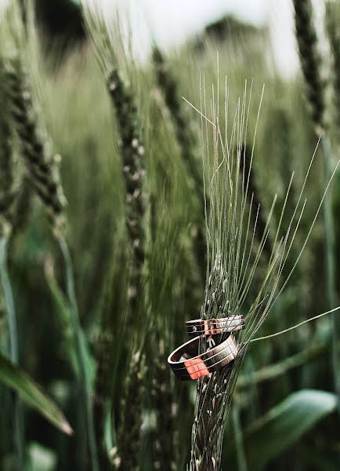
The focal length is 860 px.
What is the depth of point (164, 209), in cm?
31.3
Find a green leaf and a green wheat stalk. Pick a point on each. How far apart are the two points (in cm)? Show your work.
Green leaf: at (284, 425), depth ≈ 38.9 cm
Green wheat stalk: at (52, 202), depth ≈ 36.3 cm
Gap in the image plane ≈ 14.3 cm
Depth gap = 38.9 − 36.3 = 2.6 cm
Straight-line distance = √(gap in the image plane² + depth gap²) = √(14.3² + 2.6²) = 14.5 cm
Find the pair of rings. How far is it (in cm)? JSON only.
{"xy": [212, 355], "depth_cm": 23.6}
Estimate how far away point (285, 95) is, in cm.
50.9
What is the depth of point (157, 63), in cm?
42.5
